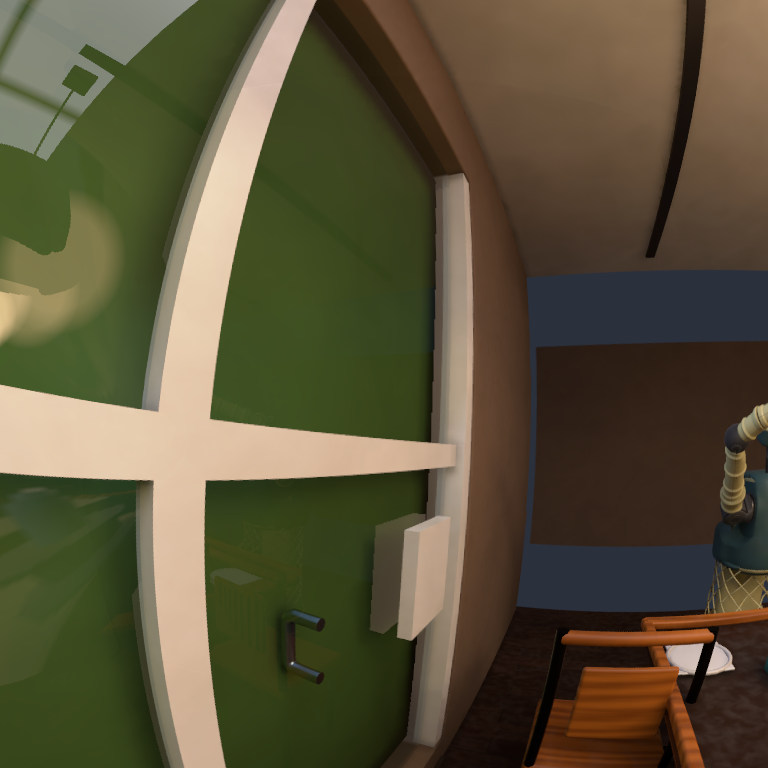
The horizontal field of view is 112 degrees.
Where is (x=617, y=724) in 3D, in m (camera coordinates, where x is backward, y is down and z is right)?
(-0.595, 0.863, 0.592)

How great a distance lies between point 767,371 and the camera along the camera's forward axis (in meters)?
3.887

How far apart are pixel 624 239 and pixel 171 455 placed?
10.505ft

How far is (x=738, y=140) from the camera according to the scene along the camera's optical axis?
119.3cm

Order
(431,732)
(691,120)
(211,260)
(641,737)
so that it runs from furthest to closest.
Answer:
(691,120) > (431,732) > (641,737) > (211,260)

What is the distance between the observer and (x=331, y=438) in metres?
0.634

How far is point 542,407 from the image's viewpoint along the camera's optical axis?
18.154 feet

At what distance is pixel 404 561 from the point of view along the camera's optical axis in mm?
896

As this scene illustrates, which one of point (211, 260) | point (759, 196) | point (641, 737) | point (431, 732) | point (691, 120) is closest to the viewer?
point (211, 260)

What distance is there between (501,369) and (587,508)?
14.241 ft

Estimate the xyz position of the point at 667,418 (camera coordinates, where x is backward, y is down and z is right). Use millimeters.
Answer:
(-4622, 499, 4098)

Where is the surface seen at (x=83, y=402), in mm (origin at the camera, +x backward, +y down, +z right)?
(-278, 17, -268)

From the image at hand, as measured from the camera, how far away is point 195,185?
409 mm

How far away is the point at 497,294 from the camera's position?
184.7 cm

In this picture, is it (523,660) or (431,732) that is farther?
(523,660)

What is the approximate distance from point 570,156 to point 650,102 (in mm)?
598

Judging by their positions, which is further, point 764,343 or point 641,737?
point 764,343

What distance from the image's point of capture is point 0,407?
205mm

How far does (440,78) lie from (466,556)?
1832mm

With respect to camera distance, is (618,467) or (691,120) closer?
(691,120)

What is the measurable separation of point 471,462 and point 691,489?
17.106 feet

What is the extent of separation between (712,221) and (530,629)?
3.336 metres

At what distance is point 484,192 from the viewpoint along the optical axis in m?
1.762
